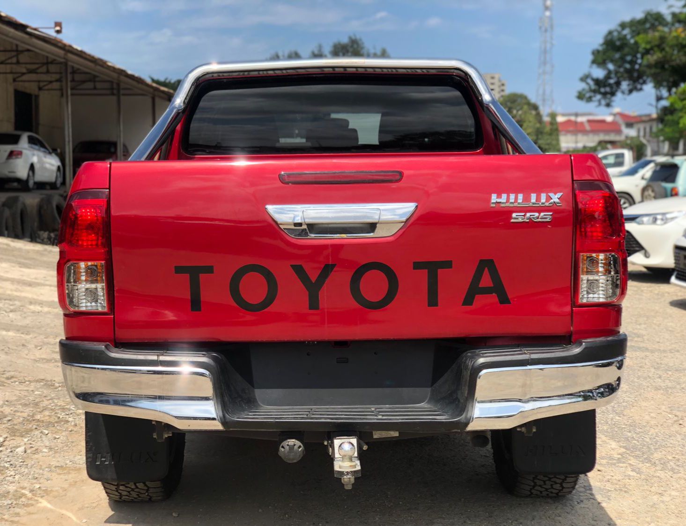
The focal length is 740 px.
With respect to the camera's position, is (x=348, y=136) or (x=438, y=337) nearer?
(x=438, y=337)

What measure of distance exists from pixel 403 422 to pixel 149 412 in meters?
0.91

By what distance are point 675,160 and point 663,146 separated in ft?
208

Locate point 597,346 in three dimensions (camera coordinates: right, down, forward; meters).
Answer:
(0.92, 0.30, 2.69)

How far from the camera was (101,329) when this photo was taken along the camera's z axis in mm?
2719

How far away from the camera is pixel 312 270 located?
269 cm

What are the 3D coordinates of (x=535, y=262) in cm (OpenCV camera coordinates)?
(70, 0, 271)

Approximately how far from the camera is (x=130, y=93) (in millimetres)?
30625

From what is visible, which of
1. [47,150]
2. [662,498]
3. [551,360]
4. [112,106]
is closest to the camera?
[551,360]

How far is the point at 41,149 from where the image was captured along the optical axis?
65.9 feet

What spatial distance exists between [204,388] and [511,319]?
3.71 ft

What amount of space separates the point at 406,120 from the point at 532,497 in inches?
77.4

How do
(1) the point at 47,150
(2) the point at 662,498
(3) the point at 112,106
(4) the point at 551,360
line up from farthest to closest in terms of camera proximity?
(3) the point at 112,106
(1) the point at 47,150
(2) the point at 662,498
(4) the point at 551,360

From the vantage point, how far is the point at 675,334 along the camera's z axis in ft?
23.9

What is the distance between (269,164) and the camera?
270 cm

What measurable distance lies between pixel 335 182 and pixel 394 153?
3.91 feet

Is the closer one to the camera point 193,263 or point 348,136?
point 193,263

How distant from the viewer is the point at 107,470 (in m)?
3.09

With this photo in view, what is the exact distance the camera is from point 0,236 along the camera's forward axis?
43.6ft

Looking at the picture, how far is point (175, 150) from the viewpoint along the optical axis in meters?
3.94

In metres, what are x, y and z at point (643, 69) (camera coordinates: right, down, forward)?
(16.22, -10.44, 40.25)

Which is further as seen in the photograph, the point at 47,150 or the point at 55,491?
the point at 47,150

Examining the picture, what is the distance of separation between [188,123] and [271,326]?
1668 mm
